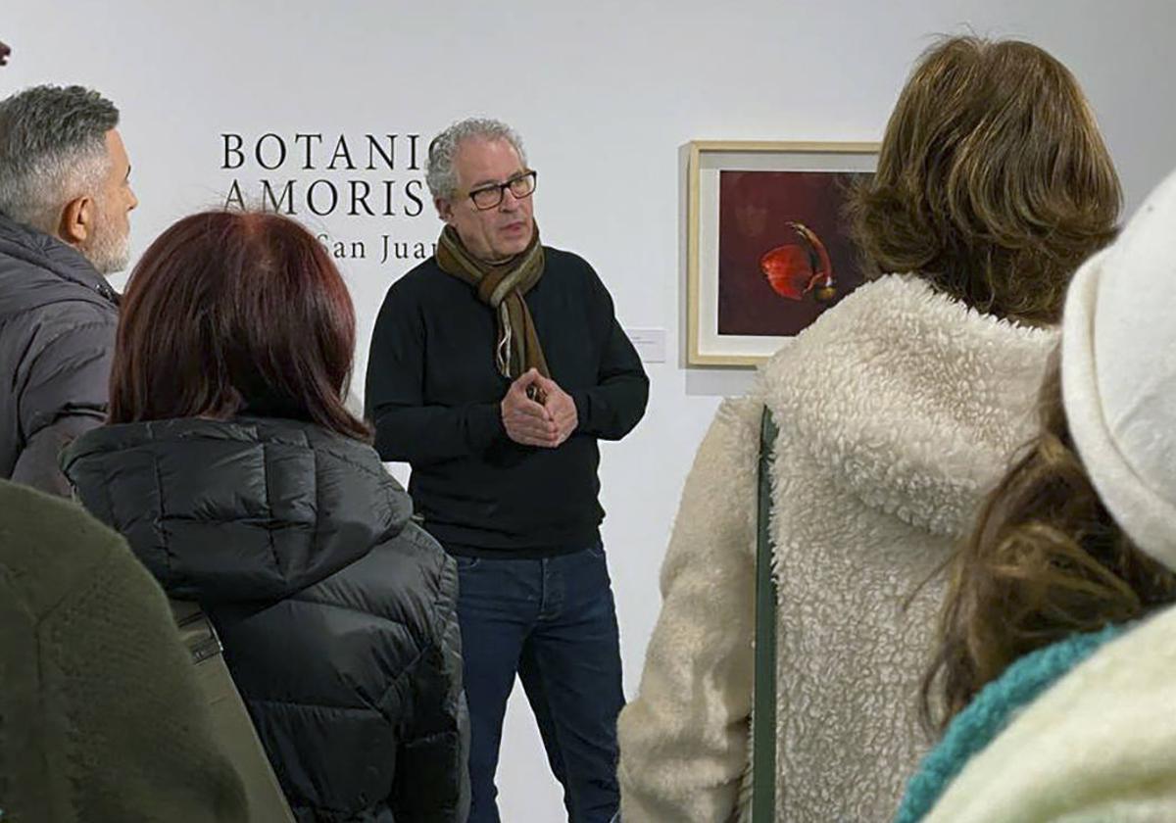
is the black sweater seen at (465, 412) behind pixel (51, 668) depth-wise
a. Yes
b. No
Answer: a
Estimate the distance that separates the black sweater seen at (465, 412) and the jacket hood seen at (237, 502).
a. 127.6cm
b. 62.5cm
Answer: a
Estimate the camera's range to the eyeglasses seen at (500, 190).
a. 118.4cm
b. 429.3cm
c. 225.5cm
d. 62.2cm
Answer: b
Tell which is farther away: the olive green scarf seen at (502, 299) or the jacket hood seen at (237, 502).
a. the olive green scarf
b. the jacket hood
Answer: a
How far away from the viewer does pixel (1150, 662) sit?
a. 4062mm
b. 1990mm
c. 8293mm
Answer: b
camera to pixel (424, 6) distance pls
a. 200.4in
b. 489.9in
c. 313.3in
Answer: a
